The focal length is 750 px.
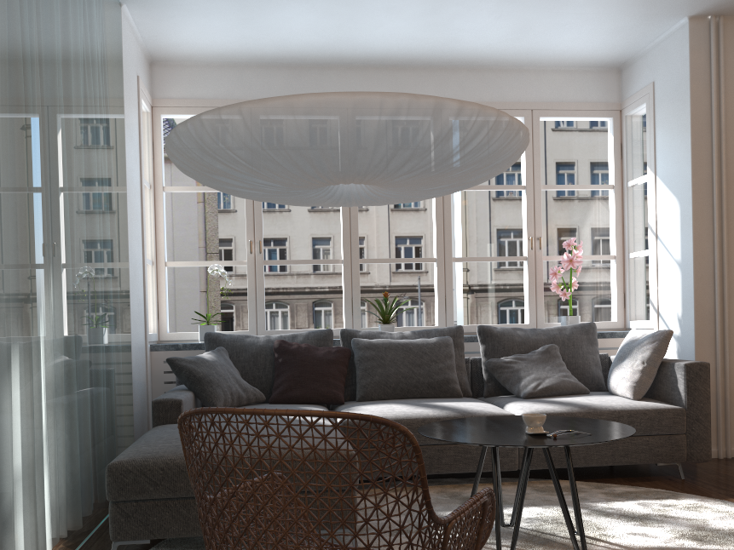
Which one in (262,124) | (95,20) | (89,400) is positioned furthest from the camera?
(95,20)

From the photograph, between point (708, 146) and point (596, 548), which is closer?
point (596, 548)

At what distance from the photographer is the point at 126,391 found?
4164 millimetres

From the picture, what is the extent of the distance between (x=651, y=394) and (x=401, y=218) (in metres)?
55.5

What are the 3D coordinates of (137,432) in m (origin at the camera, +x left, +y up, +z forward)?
(1.37, -0.94, 4.43)

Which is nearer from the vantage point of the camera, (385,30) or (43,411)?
(43,411)

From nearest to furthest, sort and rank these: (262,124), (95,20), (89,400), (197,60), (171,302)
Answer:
(262,124)
(89,400)
(95,20)
(197,60)
(171,302)

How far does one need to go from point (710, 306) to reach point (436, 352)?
69.5 inches

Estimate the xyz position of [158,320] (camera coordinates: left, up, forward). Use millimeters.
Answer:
(1466, -322, 5304)

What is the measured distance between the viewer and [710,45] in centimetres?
489

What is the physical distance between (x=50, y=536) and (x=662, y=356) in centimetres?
333

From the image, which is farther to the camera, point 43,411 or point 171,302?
point 171,302

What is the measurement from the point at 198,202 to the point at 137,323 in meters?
58.9

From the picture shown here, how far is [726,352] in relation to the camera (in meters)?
4.73

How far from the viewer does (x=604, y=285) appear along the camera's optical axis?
52695 mm

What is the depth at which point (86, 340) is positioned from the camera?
3352 mm

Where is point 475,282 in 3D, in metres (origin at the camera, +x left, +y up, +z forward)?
(-7.96, -0.55, 55.59)

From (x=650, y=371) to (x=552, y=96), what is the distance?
7.82 ft

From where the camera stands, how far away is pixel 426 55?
5.45 m

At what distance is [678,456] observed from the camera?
408 cm

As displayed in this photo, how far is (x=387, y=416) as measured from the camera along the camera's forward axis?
3962 mm

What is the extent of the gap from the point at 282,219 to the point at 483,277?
683 inches

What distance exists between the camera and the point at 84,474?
3214mm
